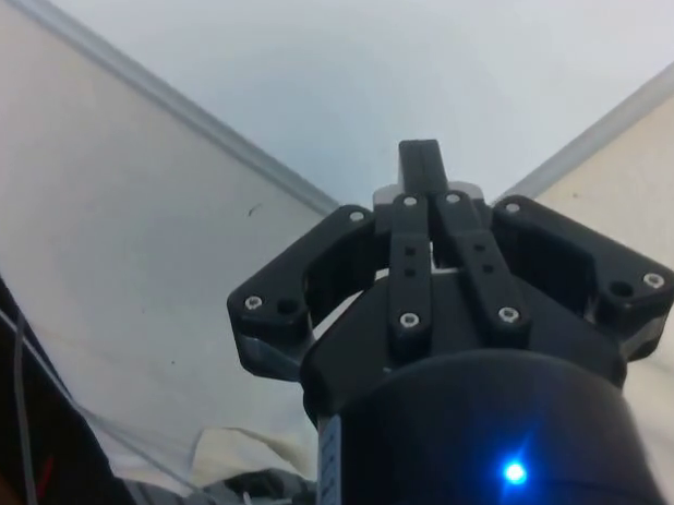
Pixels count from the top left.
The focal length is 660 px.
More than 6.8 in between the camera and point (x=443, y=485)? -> no
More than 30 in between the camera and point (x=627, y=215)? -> no
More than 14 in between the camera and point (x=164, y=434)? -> yes
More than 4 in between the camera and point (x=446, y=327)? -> yes
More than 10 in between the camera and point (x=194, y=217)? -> yes
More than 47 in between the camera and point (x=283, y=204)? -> no
